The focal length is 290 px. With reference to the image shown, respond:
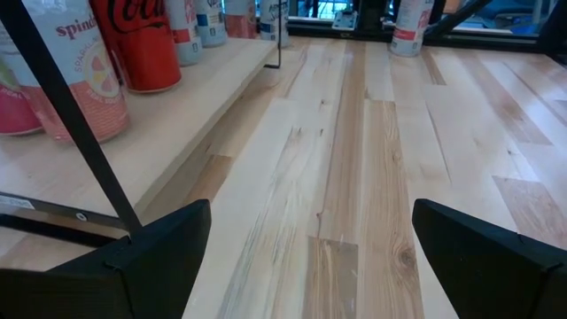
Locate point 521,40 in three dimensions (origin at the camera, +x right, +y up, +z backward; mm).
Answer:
(513, 267, -618)

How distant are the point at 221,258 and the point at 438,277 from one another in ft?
0.530

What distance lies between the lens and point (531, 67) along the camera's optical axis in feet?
1.783

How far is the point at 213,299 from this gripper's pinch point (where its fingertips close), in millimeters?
124

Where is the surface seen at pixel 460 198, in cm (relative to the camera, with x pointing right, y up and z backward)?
(16.5, -3.4, -26.9)

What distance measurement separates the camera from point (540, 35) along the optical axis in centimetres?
60.8

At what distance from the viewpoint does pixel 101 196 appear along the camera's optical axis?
7.90 inches

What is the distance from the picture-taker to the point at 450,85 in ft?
1.539

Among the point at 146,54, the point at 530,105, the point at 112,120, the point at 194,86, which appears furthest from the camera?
the point at 530,105

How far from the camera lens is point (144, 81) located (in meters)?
0.322

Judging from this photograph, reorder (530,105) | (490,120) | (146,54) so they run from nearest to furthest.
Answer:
1. (146,54)
2. (490,120)
3. (530,105)

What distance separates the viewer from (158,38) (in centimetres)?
30.5

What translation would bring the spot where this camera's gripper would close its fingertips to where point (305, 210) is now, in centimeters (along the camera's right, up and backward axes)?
(0.7, -2.3, -14.5)

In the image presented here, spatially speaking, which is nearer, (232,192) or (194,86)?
(232,192)

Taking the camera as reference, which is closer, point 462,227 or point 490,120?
point 462,227

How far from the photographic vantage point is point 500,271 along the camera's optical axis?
2.73 inches

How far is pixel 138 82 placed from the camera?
32.1cm

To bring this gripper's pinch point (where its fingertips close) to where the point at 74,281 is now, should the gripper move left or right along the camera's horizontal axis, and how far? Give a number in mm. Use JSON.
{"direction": "left", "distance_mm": 45}

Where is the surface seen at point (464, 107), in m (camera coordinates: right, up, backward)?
(0.258, 0.079, -0.410)

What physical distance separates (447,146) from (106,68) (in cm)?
35.7

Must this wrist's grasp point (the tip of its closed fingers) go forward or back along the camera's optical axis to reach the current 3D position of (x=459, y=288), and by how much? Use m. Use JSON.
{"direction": "back", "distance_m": 0.026}

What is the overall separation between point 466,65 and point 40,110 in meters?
0.644

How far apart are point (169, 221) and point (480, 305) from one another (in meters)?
0.089

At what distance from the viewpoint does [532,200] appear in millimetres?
268

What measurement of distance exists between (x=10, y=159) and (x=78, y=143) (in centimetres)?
14.8

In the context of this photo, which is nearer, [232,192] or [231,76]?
[232,192]

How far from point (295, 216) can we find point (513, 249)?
0.623ft
